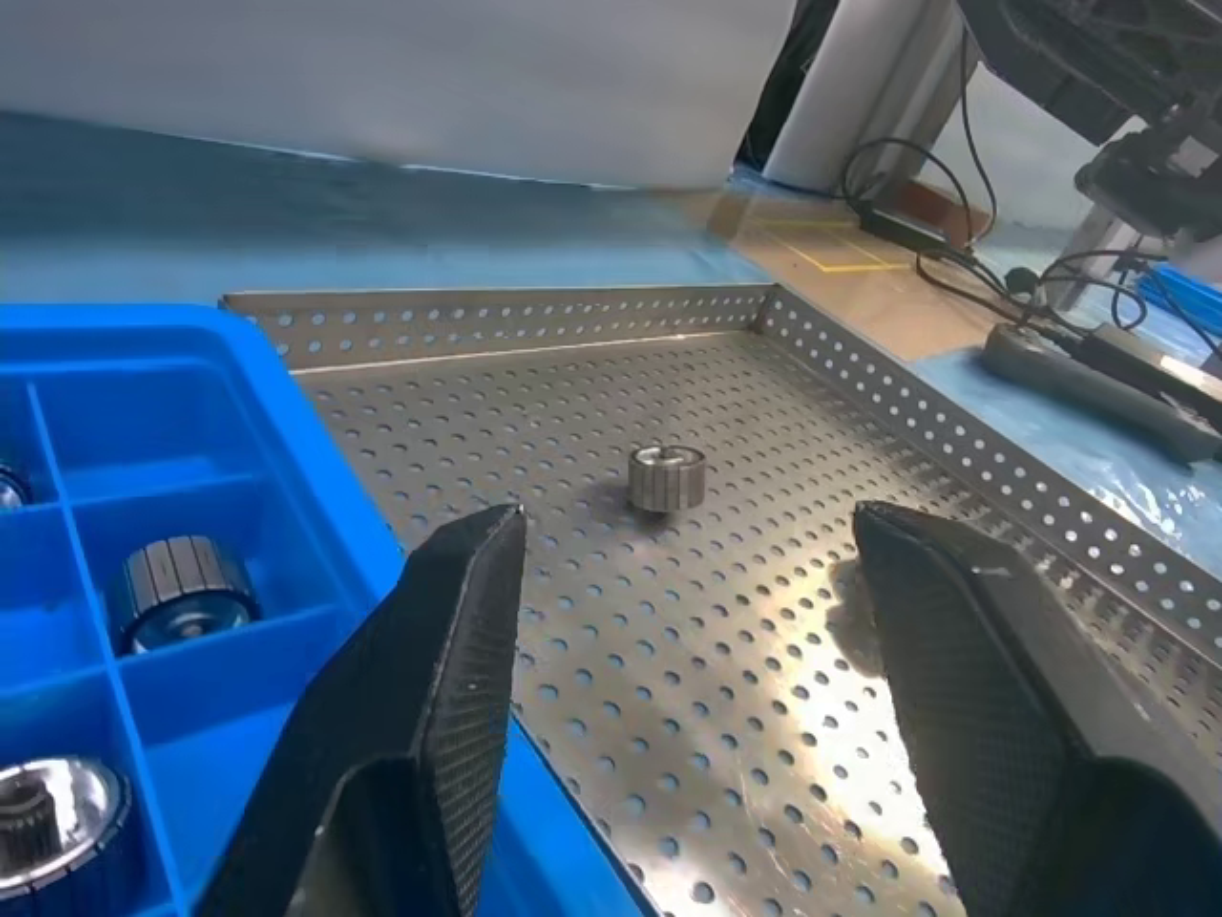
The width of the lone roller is 3 cm.
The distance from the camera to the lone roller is 32 cm.
